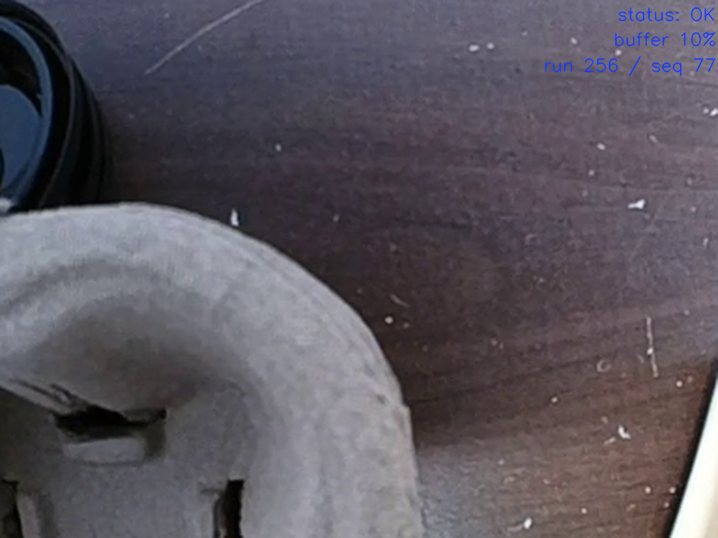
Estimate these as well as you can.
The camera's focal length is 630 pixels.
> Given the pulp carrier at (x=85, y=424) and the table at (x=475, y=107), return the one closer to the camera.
pulp carrier
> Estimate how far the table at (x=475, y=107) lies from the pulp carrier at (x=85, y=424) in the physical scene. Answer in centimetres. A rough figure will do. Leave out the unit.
14
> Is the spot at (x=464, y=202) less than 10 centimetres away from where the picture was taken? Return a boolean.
False
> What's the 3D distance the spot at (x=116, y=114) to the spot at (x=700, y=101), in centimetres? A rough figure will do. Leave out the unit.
19
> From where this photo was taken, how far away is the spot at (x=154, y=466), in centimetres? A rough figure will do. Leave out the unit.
10
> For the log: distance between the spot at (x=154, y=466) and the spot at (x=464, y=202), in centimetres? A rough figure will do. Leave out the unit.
12
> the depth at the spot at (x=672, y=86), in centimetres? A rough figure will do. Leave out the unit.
19
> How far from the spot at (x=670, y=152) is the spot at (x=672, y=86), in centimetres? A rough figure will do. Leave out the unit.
2
